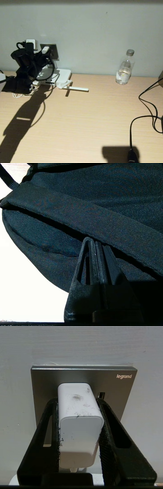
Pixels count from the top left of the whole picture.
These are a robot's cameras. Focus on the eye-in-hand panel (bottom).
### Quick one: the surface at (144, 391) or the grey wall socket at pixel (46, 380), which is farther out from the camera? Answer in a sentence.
That's the surface at (144, 391).

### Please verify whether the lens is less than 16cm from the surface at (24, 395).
yes

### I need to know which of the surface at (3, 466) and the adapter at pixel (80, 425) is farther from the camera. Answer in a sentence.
The farther one is the surface at (3, 466).

